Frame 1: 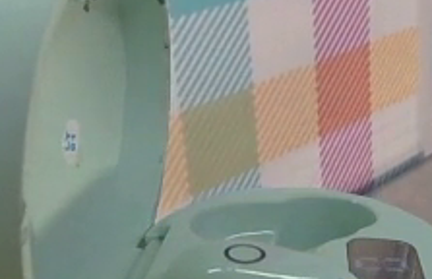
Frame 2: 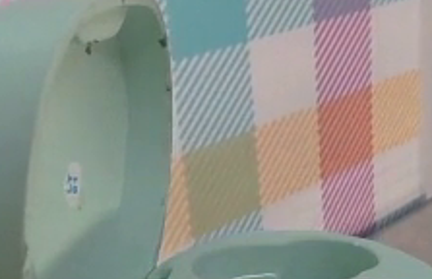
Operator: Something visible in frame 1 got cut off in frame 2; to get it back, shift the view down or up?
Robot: Down.
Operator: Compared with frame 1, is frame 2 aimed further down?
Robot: No.
